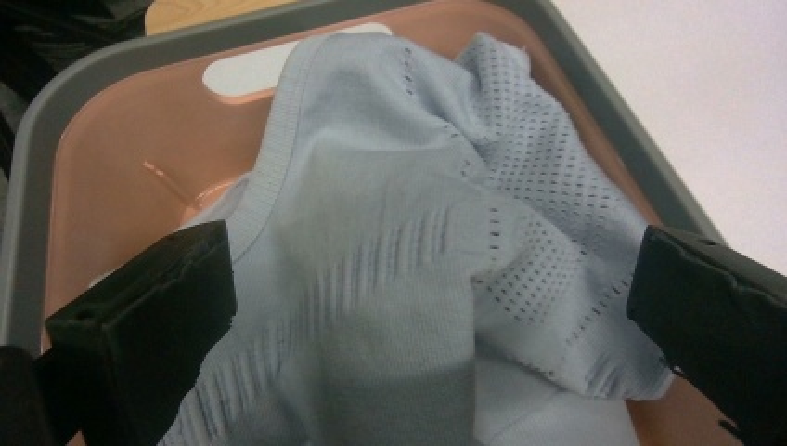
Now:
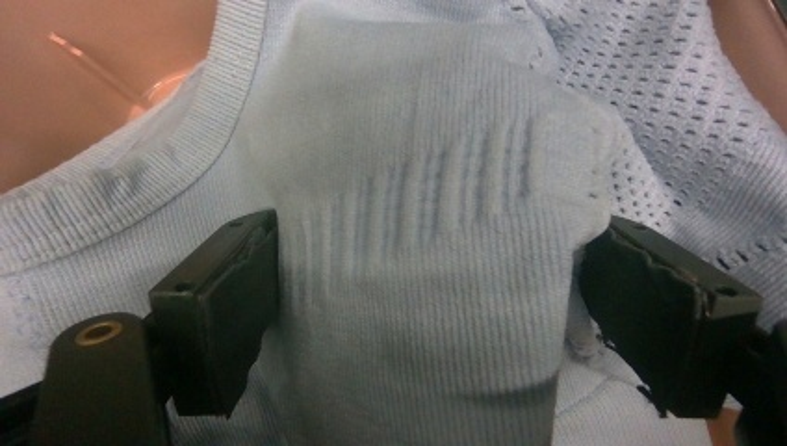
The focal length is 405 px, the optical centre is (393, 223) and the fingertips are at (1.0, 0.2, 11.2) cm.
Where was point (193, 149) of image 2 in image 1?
[241, 232]
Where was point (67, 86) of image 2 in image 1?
[149, 196]
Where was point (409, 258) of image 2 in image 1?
[381, 292]
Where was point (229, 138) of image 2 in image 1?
[265, 224]
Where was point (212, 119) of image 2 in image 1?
[254, 212]
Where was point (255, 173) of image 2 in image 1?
[284, 247]
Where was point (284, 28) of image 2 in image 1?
[305, 153]
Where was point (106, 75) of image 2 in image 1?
[176, 187]
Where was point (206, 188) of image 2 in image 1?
[250, 259]
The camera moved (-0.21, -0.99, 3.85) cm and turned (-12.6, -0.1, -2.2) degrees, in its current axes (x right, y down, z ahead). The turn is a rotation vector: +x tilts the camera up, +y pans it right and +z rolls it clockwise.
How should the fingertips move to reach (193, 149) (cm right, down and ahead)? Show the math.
Same point in image 1: (241, 232)
Lens distortion: small
With the camera's turn undone = (241, 232) rotated by (12.6, 0.1, 2.2) degrees = (240, 136)
Disparity in x = 240 − 193 = 47 px
Pixels from centre = 240 − 393 = -153 px
Depth = (focal length × move right − pixels from centre × move ahead) ÷ disparity = (405 × (-0.21) − (-153) × 3.85) ÷ 47 = (-85.05 − (-589.05)) ÷ 47 = 504 ÷ 47 = 10.7 cm
Right of the camera = (x − centre x) × depth ÷ focal length = (193 − 393) × 10.7 ÷ 405 = -5.3 cm
Down from the camera = (y − centre y) × depth ÷ focal length = (149 − 223) × 10.7 ÷ 405 = -2.0 cm
From the fingertips = (right, down, depth) − fingertips = (-5.3, -2.0, 10.7) − (1.0, 0.2, 11.2) = (-6.3, -2.2, -0.5) cm
Between the fingers? no
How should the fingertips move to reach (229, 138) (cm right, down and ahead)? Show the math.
Same point in image 1: (265, 224)
Lens distortion: small
With the camera's turn undone = (265, 224) rotated by (12.6, 0.1, 2.2) degrees = (264, 128)
Disparity in x = 264 − 229 = 35 px
Pixels from centre = 264 − 393 = -129 px
Depth = (focal length × move right − pixels from centre × move ahead) ÷ disparity = (405 × (-0.21) − (-129) × 3.85) ÷ 35 = (-85.05 − (-496.65)) ÷ 35 = 411.6 ÷ 35 = 11.8 cm
Right of the camera = (x − centre x) × depth ÷ focal length = (229 − 393) × 11.8 ÷ 405 = -4.8 cm
Down from the camera = (y − centre y) × depth ÷ focal length = (138 − 223) × 11.8 ÷ 405 = -2.5 cm
From the fingertips = (right, down, depth) − fingertips = (-4.8, -2.5, 11.8) − (1.0, 0.2, 11.2) = (-5.8, -2.7, 0.6) cm
Between the fingers? no
